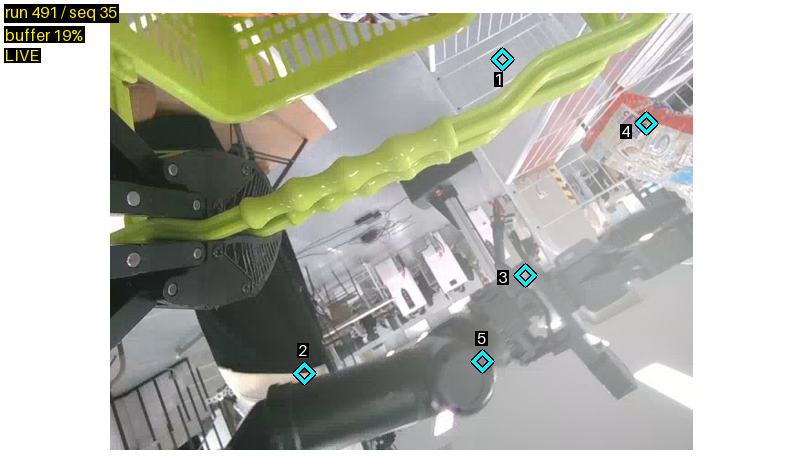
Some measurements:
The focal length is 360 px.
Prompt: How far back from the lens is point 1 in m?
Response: 0.693 metres

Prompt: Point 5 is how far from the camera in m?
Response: 0.384 metres

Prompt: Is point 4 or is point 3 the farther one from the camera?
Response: Point 4

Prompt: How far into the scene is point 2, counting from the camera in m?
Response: 1.252 metres

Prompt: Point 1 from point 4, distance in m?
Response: 0.314 metres

